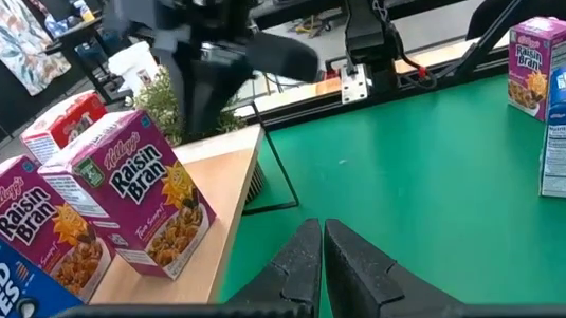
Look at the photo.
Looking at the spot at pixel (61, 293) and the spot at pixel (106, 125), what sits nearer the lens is the spot at pixel (61, 293).
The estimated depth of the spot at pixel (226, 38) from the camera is 27 centimetres.
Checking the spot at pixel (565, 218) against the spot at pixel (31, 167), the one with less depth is the spot at pixel (31, 167).
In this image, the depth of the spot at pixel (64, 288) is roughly 21 centimetres.
